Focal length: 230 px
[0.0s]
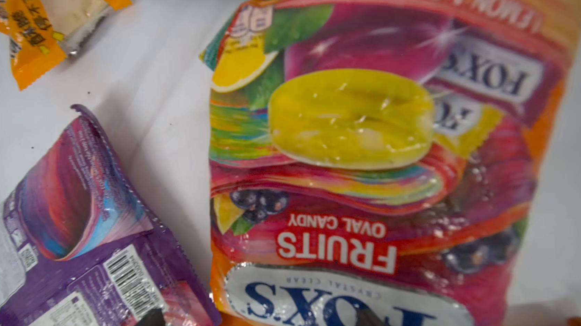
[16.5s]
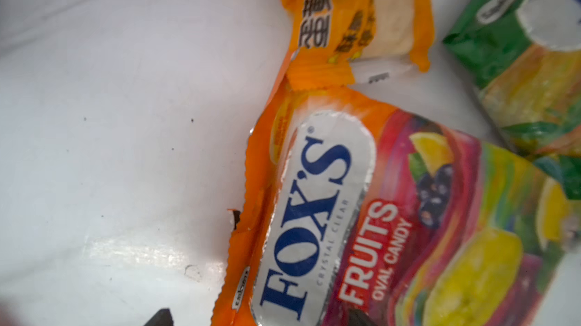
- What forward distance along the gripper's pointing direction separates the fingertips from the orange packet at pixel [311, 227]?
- ~1.4 centimeters.
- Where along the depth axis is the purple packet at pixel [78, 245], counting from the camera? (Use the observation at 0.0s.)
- ~12.1 centimeters.
